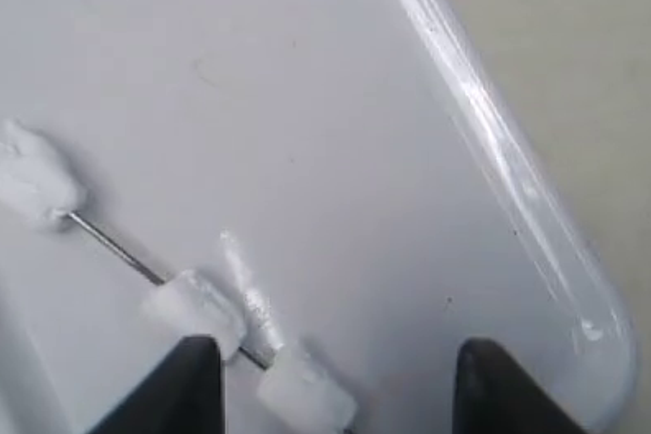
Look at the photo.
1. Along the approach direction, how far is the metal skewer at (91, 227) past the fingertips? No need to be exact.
93 mm
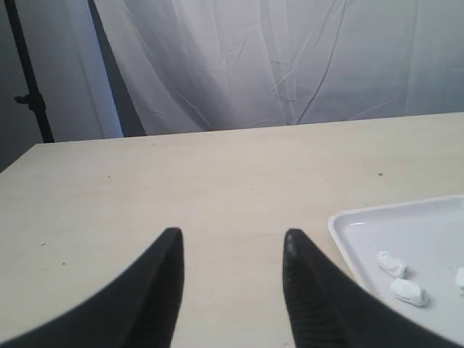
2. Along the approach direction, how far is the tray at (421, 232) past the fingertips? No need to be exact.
236 mm
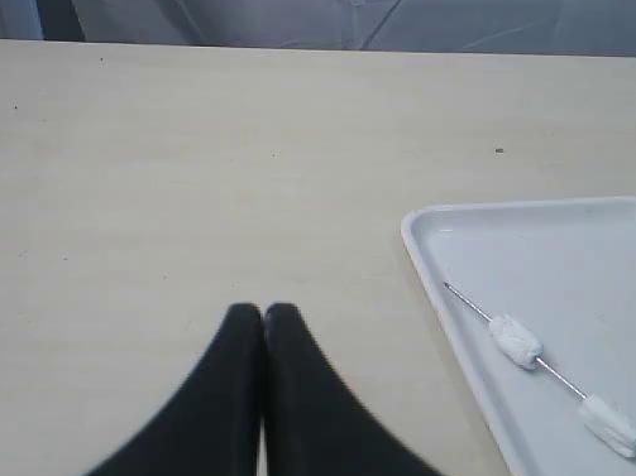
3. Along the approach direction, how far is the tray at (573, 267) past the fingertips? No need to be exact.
239 mm
